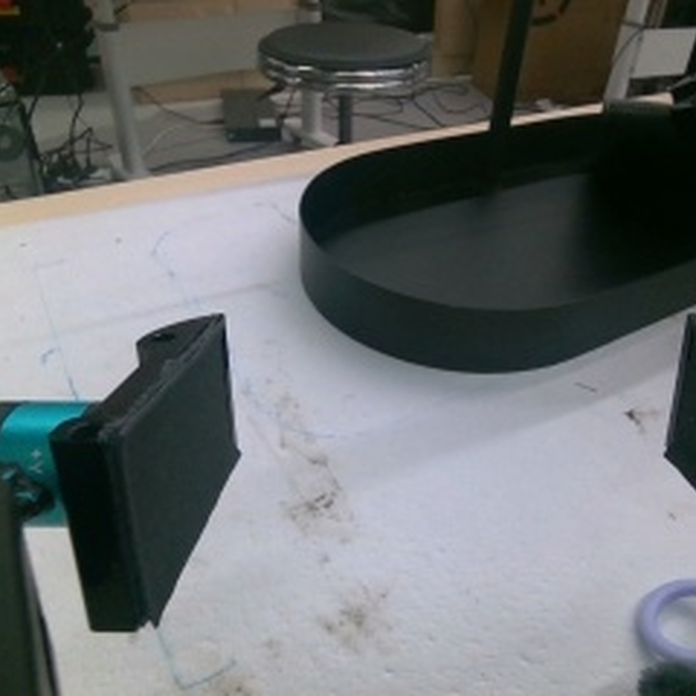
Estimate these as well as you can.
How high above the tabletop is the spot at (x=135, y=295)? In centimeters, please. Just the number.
0.0

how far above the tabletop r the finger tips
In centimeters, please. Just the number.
8.2

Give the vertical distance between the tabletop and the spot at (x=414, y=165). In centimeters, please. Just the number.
2.1

